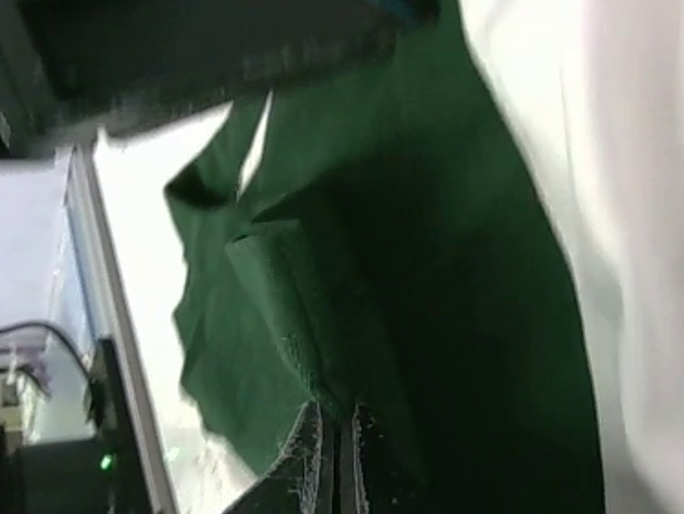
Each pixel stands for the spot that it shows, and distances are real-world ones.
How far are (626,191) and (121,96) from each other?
0.305ft

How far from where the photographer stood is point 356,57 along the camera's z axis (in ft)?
0.531

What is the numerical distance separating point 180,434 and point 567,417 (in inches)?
10.56

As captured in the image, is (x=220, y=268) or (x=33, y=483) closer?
(x=220, y=268)

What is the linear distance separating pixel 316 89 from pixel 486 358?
10.8 centimetres

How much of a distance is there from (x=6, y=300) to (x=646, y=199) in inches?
29.50

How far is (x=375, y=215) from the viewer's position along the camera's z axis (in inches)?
7.78

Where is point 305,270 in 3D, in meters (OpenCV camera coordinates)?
(-0.009, 0.004, 0.177)

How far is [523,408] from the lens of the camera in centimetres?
15.2

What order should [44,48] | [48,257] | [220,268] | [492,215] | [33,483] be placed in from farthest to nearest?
[48,257]
[33,483]
[220,268]
[492,215]
[44,48]

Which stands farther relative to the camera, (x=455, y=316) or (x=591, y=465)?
(x=455, y=316)

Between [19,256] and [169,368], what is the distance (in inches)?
15.79

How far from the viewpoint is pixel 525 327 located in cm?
15.3

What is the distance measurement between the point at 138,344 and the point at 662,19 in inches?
15.35

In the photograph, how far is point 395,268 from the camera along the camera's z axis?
190mm

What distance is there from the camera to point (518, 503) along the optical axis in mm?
151

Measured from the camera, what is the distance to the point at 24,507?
0.412 m

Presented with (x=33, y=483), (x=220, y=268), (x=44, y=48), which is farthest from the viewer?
(x=33, y=483)

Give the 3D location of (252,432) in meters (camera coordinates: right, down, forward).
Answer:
(-0.033, 0.065, 0.262)

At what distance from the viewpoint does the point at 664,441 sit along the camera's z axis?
122mm

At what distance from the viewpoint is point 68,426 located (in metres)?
0.655

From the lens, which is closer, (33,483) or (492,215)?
(492,215)

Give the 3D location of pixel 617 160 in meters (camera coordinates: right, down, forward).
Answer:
(0.046, -0.016, 0.120)
